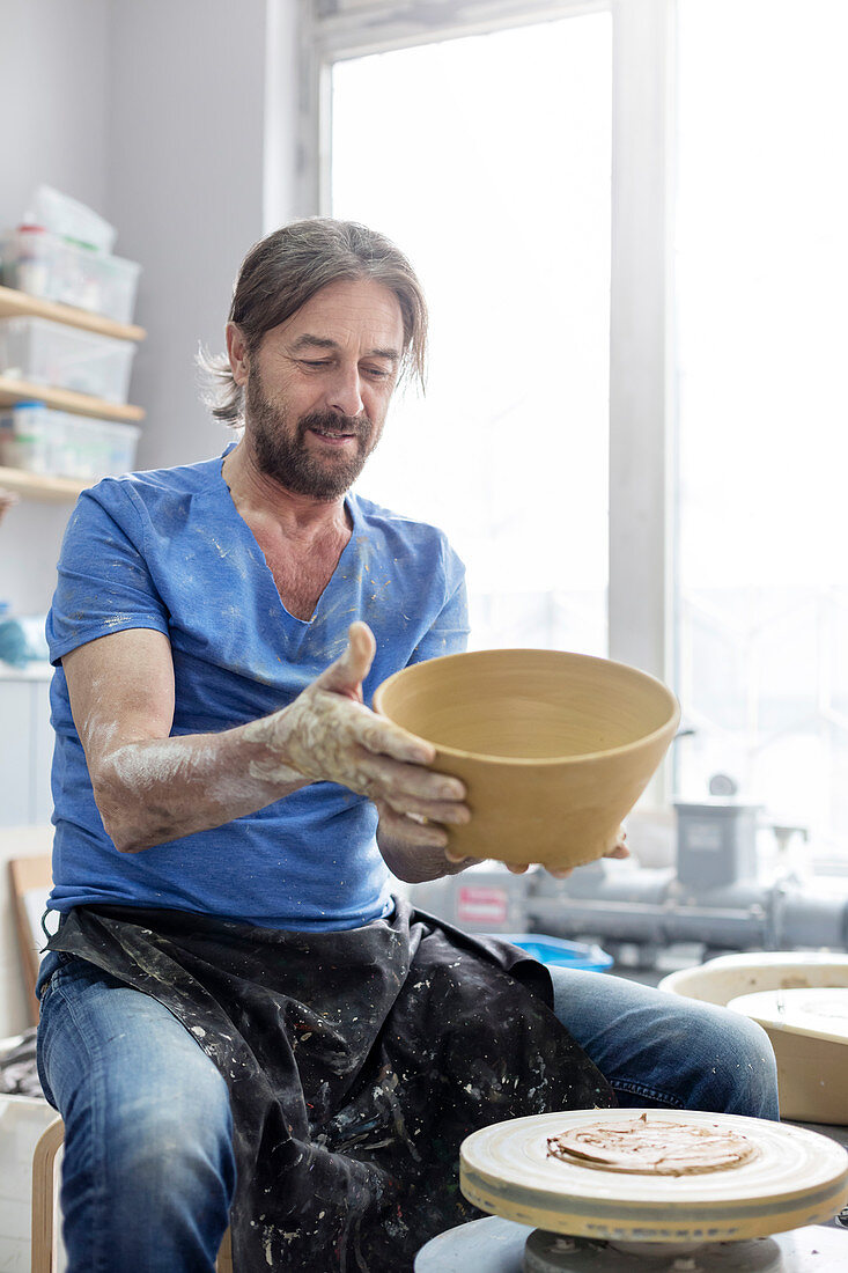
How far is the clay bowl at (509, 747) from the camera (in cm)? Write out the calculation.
Edges: (374, 708), (677, 708)
Actual span ≈ 27.0 cm
Span in pixels = 677 − 374 = 303 px
Focal length ≈ 1210 px
Distance from the camera = focal length × actual span ÷ span in pixels = 1210 × 27.0 ÷ 303 = 107.8 cm
